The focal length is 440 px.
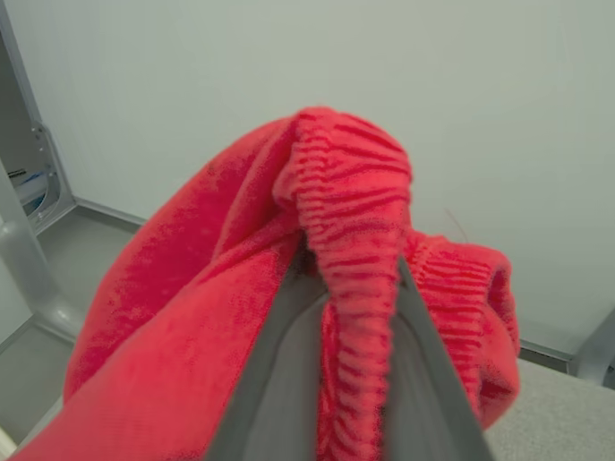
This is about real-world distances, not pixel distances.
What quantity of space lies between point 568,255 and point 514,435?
1.016 ft

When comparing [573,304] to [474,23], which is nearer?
[474,23]

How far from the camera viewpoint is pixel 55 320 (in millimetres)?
688

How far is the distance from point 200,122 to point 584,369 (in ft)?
2.171

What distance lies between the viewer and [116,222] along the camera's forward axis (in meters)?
0.829

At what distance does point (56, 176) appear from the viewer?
80.1 cm

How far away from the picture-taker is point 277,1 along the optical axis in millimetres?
466

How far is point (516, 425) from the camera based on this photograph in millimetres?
325

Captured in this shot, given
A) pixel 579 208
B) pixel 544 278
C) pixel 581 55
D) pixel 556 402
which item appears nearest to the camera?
pixel 556 402

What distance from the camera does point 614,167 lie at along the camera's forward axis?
453 mm

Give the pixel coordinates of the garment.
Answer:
[184,312]

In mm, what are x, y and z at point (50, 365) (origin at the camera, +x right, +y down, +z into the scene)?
(-375, 197, 661)

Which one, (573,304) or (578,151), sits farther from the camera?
(573,304)

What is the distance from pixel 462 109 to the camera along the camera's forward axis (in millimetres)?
472

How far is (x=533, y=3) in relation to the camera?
0.385 metres

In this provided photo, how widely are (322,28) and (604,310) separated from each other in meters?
0.519

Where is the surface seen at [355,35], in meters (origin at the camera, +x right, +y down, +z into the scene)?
(0.053, -0.214, 0.461)

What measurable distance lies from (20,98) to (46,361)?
0.416 m
